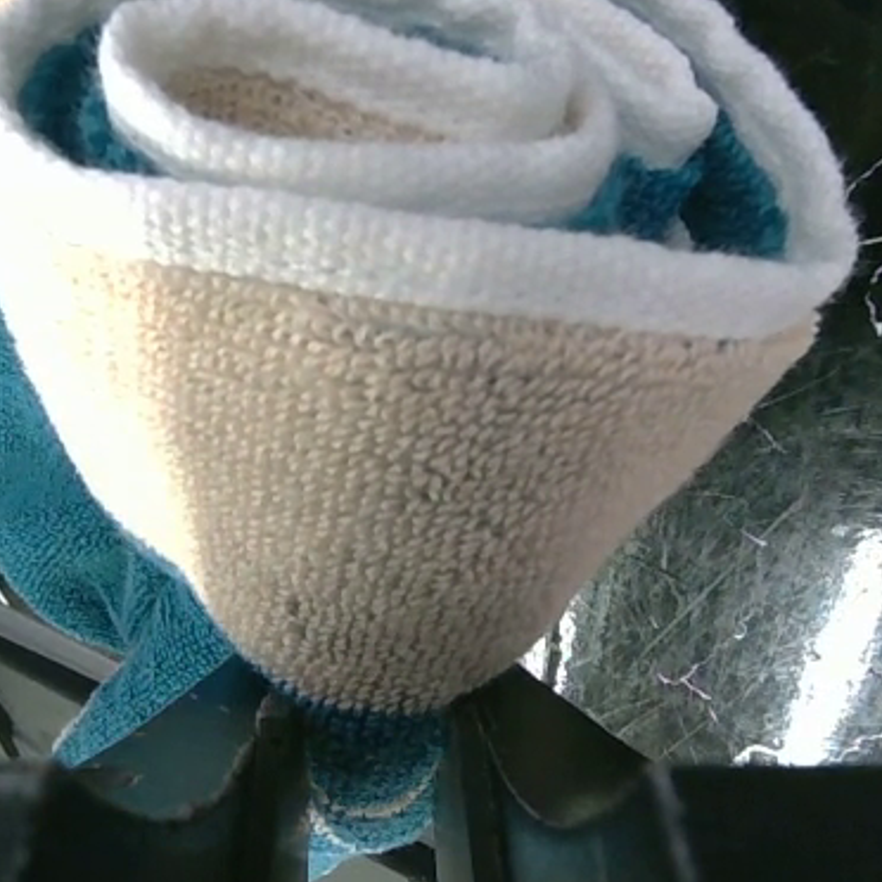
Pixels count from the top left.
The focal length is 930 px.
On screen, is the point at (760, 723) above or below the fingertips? Below.
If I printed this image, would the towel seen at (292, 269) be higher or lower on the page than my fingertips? Higher.
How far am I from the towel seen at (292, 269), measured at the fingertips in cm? Approx. 9.1 cm.
